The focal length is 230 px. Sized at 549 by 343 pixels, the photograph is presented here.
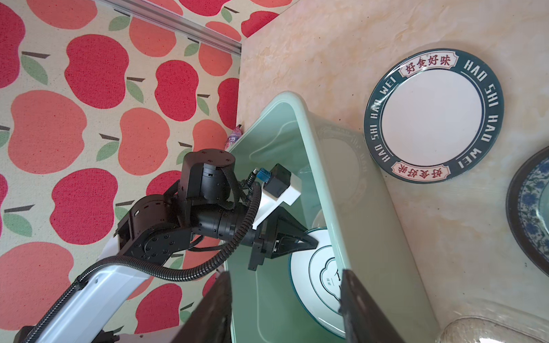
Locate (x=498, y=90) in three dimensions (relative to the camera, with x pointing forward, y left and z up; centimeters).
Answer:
(26.5, -27.5, 9.3)

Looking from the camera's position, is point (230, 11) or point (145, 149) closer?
point (230, 11)

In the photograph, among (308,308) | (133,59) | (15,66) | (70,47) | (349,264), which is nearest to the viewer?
(349,264)

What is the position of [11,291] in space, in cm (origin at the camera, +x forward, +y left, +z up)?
(55.5, 58.7, -24.8)

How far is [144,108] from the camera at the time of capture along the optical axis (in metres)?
0.702

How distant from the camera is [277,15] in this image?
2.137 feet

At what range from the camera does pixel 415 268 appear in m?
0.332

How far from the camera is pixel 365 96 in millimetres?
413

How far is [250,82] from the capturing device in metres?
0.750

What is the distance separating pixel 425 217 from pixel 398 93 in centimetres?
18.7

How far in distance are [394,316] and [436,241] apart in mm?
137

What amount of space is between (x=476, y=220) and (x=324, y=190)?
0.214m

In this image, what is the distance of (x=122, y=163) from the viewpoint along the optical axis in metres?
0.678

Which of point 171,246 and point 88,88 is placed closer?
point 171,246

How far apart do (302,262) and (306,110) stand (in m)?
0.256

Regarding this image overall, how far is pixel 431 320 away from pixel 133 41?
899 millimetres

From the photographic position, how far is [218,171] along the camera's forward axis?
12.34 inches

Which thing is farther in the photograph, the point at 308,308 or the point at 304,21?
the point at 304,21

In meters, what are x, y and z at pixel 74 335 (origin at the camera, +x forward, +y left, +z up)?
(0.307, 0.246, -0.187)

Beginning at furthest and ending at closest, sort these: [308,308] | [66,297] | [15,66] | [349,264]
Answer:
[15,66]
[308,308]
[66,297]
[349,264]

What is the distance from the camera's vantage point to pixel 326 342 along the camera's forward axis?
0.410 meters

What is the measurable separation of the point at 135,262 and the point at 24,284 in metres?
0.520

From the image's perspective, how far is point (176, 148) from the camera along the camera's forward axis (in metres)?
0.765
